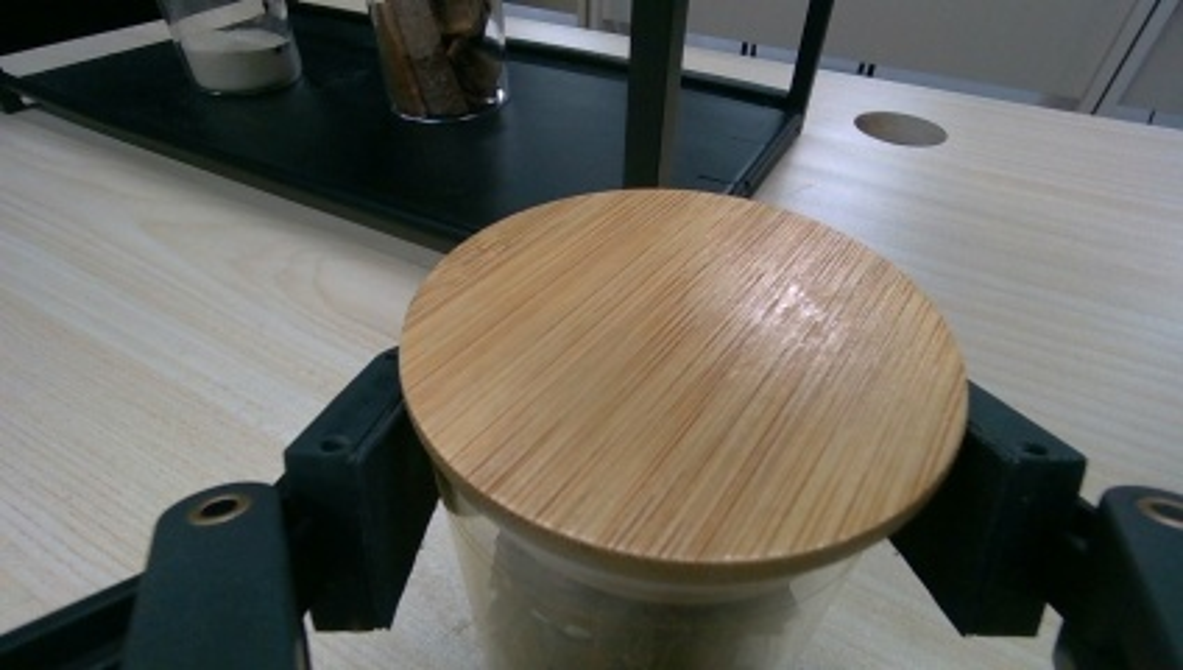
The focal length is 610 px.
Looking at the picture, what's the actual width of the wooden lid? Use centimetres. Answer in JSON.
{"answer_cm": 5.4}
